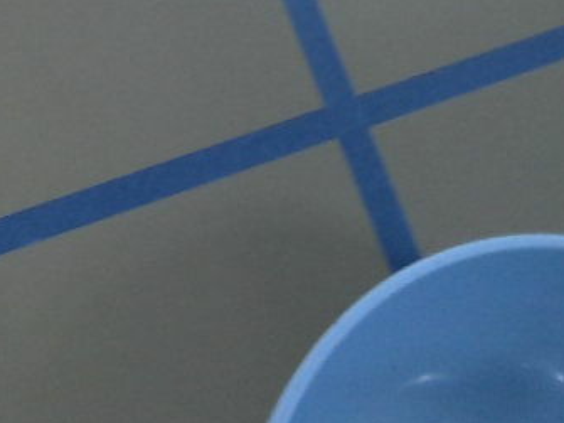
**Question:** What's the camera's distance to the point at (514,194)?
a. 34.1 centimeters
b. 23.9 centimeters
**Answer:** b.

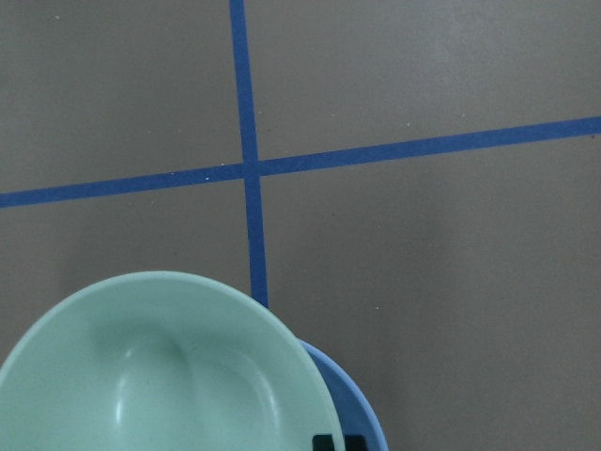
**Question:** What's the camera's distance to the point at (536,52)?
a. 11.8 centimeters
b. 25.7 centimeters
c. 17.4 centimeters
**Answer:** b.

